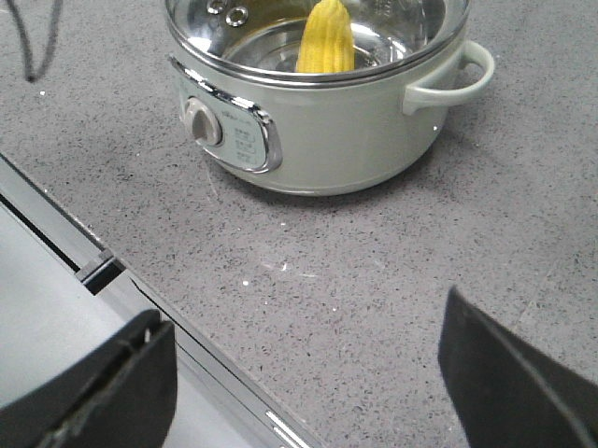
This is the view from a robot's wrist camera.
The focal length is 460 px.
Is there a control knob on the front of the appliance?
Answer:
Yes, there is a round knob on its front panel.
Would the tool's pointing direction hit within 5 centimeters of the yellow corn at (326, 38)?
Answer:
No.
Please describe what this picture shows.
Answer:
A pale green electric pot holding a yellow object that resembles corn stands on a speckled grey surface, with blurred dark gripper fingers in the foreground.
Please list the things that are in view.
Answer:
Electric pot, yellow corn-like object, speckled grey surface, dark gripper fingers
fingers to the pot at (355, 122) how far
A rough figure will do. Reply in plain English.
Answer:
The pot at (355, 122) is located 23 centimeters from the end effector's fingertips.
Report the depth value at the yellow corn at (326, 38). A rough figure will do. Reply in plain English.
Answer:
The yellow corn at (326, 38) is at a depth of 40 centimeters.
